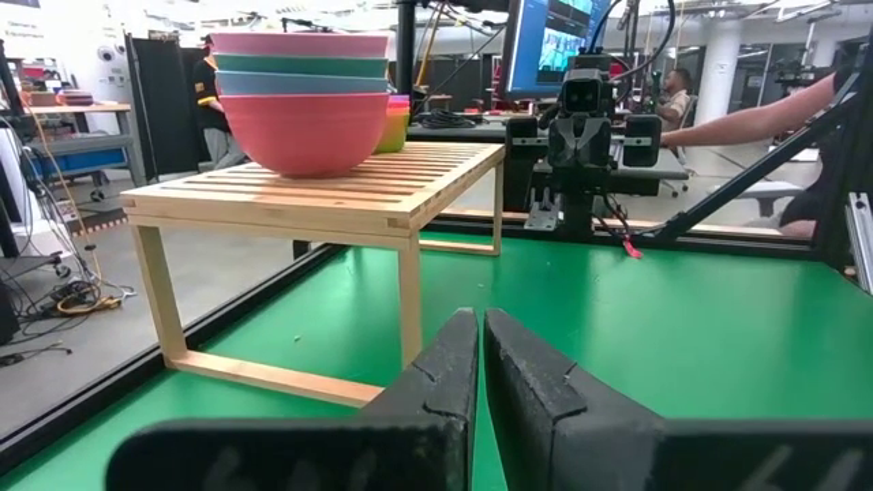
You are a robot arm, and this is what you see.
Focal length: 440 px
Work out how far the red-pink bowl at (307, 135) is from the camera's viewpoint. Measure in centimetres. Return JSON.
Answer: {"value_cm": 35.0}
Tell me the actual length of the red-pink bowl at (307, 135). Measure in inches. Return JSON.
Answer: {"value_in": 4.8}
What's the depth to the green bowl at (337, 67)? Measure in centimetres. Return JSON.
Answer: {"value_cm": 33.8}
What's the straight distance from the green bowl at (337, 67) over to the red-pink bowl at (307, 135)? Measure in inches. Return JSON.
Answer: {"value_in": 2.3}
